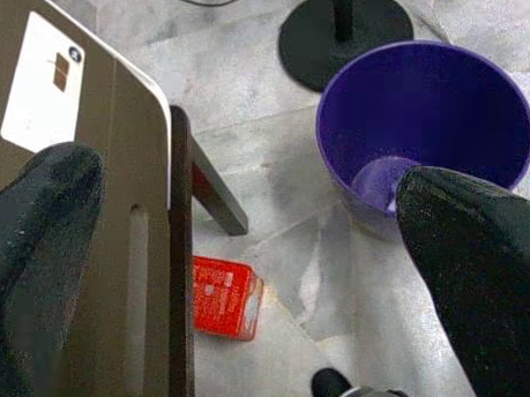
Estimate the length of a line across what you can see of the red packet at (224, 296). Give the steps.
True span ≈ 11.5 cm
Endpoints: (218, 335), (230, 261)
Span in pixels = sqrt((230 - 218)^2 + (335 - 261)^2) = 75 px
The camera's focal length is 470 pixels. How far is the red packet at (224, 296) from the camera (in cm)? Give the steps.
Depth = focal length * true span / span in pixels = 470 * 11.5 / 75 = 72.1 cm
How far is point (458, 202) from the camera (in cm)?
8.0
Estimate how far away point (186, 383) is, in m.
0.355
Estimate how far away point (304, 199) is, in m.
0.899
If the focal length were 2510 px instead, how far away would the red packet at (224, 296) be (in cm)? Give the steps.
Depth = focal length * true span / span in pixels = 2510 * 11.5 / 75 = 384.9 cm
